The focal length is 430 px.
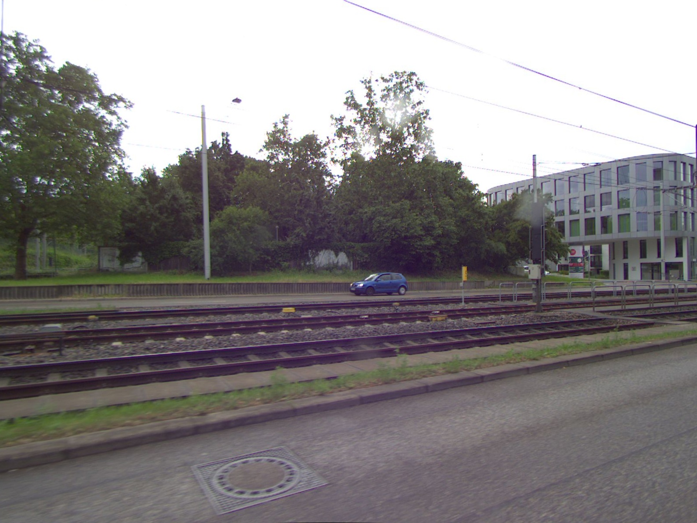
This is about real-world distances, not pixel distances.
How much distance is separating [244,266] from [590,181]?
2409 inches

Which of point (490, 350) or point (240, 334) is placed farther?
point (240, 334)

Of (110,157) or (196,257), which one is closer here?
(110,157)

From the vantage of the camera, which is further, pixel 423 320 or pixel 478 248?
pixel 478 248

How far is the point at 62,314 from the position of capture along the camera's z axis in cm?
1360

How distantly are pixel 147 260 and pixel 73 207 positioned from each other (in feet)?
20.3

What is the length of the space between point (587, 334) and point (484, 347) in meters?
3.15

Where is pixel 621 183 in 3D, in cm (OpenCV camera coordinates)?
(4122, -1136, 6667)

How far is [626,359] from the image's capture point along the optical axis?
7.19 m

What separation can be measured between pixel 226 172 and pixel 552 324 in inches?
1629

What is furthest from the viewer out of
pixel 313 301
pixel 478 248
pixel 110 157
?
pixel 478 248

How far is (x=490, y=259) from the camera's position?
41268 mm

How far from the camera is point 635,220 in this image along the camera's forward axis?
65633mm

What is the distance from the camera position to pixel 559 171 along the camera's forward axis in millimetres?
74620

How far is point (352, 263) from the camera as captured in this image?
34.9 m

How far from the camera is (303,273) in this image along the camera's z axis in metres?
29.6

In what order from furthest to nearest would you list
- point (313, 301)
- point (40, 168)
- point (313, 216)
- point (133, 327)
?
point (313, 216) > point (40, 168) > point (313, 301) > point (133, 327)

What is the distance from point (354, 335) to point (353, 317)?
276 cm

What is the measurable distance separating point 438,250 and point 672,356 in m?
27.9

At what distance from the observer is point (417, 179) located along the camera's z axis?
4464 cm

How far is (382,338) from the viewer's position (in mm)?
9998

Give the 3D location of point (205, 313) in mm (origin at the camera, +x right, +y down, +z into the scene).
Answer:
(-4717, 1625, 13917)

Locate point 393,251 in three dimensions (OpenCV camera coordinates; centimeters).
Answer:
(345, -73, 3346)
